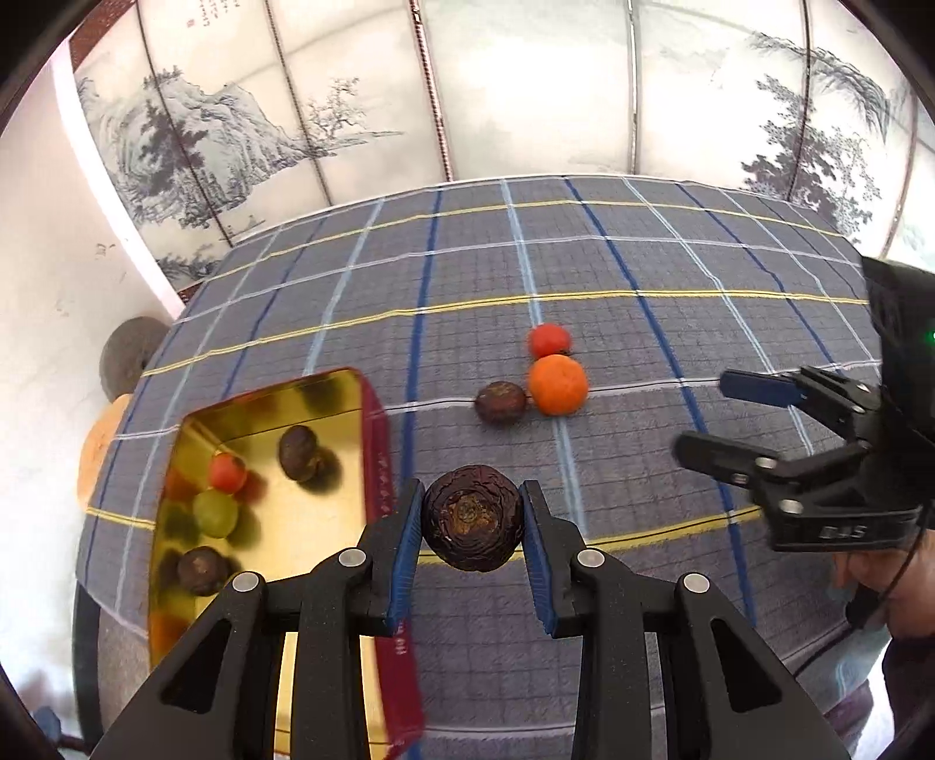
1. quick one: does the red tomato at (228, 470) move right or left to get to the orange at (556, 381)?
Right
2. Is the orange at (556, 381) too wide to fit between the fingers when they open to 8 cm? Yes or no?
No
3. camera-relative depth of the red tomato at (228, 470) versus the dark wrinkled fruit at (472, 510): farther or closer?
Farther
